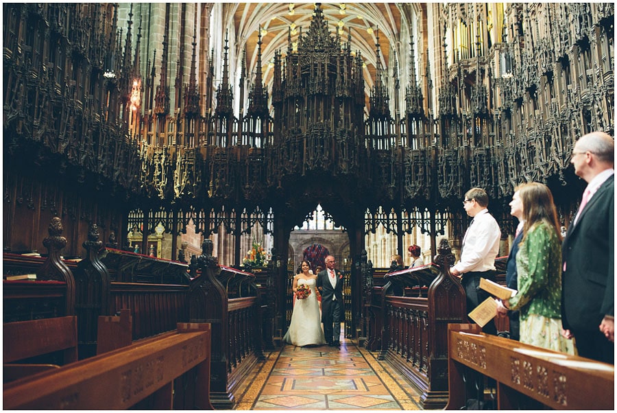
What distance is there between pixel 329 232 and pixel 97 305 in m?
28.7

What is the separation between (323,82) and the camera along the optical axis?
9883 mm

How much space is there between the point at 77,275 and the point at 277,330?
5583 mm

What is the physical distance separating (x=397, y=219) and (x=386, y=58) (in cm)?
2082

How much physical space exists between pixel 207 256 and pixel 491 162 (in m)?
7.57

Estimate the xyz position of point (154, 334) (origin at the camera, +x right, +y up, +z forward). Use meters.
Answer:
(-1.44, -1.20, 4.70)

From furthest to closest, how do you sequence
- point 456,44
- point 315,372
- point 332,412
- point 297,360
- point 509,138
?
point 456,44, point 509,138, point 297,360, point 315,372, point 332,412

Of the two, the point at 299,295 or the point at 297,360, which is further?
the point at 299,295

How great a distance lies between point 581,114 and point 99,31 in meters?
7.84

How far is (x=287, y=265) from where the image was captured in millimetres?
10328

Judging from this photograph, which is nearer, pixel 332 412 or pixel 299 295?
pixel 332 412

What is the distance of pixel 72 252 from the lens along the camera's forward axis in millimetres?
8461

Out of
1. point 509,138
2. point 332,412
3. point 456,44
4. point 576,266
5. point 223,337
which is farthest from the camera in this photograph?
point 456,44

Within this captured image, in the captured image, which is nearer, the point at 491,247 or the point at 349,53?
the point at 491,247

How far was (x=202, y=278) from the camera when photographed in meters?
3.94

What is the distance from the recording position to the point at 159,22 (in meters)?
13.8

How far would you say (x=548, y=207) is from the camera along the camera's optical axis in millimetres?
2705

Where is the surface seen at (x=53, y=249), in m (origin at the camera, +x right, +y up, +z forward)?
(-1.82, -0.31, 3.59)

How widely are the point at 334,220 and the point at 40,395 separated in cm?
953

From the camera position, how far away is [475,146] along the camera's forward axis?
10.2 meters

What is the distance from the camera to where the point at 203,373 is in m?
3.22

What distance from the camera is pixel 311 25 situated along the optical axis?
1045 cm

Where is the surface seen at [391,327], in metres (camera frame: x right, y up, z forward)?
(1.08, -1.58, 6.53)
